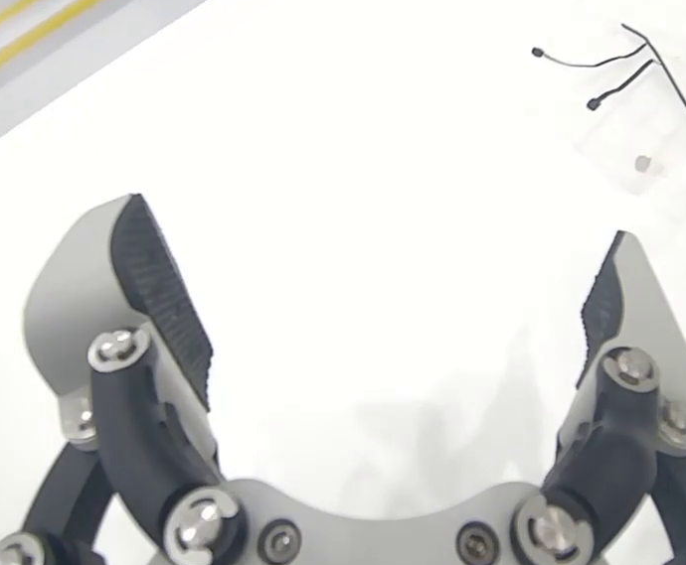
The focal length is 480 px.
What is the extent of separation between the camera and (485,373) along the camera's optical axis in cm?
20.6

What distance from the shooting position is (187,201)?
288 millimetres

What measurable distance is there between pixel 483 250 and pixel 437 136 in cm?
7.7

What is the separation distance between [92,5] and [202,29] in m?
1.65

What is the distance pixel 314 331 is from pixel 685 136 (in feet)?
0.70

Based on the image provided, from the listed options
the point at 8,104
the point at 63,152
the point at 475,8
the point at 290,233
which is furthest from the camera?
the point at 8,104

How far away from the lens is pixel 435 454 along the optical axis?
7.83 inches

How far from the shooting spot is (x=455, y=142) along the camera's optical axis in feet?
0.84

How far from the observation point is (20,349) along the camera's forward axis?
0.887ft

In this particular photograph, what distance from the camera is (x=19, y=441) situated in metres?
0.25

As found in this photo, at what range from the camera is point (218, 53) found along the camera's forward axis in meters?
0.34

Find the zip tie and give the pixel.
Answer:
[652, 58]

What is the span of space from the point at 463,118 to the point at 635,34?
121 millimetres

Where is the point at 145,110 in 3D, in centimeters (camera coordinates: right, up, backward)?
(-14.2, 12.3, -33.3)

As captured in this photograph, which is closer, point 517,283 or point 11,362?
point 517,283

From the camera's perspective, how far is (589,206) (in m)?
0.22

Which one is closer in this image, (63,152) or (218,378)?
(218,378)

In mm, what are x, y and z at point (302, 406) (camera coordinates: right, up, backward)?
(-17, -54, -220)
